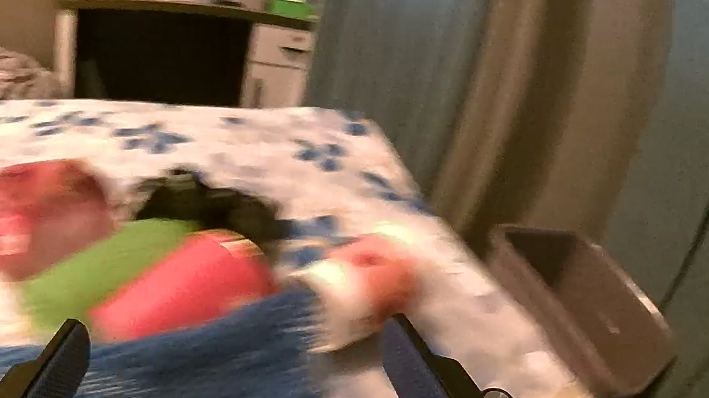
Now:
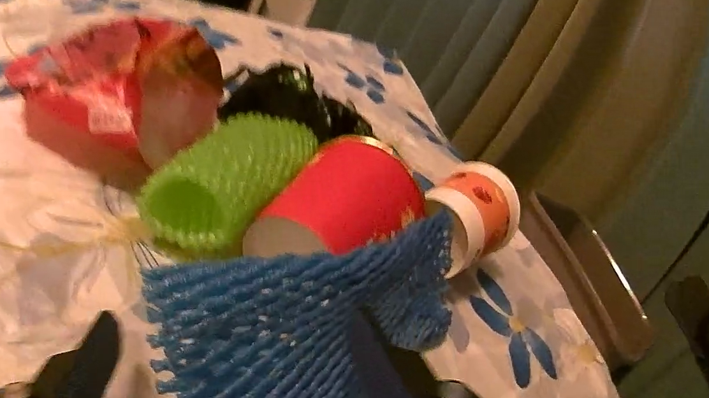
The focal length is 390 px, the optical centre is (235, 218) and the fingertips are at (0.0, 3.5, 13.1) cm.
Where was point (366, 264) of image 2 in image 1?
[153, 354]
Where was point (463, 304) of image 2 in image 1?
[373, 372]
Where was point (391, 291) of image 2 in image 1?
[207, 377]
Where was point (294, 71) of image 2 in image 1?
[182, 174]
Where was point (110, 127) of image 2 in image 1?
[10, 251]
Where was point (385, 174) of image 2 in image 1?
[215, 265]
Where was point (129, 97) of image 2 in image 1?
[24, 225]
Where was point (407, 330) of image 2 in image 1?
out of view
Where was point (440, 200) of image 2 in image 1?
[309, 275]
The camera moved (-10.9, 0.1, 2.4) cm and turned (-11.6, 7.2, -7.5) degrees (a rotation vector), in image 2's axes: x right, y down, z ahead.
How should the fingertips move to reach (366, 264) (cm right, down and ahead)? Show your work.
Same point in image 1: (153, 354)
Lens distortion: small
With the camera's turn undone = (153, 354) rotated by (11.6, -7.2, 7.5) degrees = (93, 259)
Parallax in x = 93 − 366 = -273 px
Pixels from centre = 93 − 235 = -142 px
Depth = (focal length × move right − pixels from centre × move ahead) ÷ parallax = (390 × (-10.9) − (-142) × 2.4) ÷ (-273) = (-4251 − (-340.8)) ÷ (-273) = -3910.2 ÷ (-273) = 14.3 cm
Right of the camera ≈ 5.0 cm
Down from the camera ≈ 1.8 cm
From the fingertips = (right, down, depth) − fingertips = (5.0, 1.8, 14.3) − (0.0, 3.5, 13.1) = (5.0, -1.7, 1.2) cm
Would the fingertips close on that exact spot? no
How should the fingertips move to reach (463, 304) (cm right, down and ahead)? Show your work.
Same point in image 1: (373, 372)
Lens distortion: too large to triangulate
Estimated depth ≈ 22.9 cm
Right of the camera ≈ 15.7 cm
Down from the camera ≈ 6.0 cm
From the fingertips = (right, down, depth) − fingertips = (15.7, 6.0, 22.9) − (0.0, 3.5, 13.1) = (15.7, 2.5, 9.8) cm
Would the fingertips close on that exact spot? no
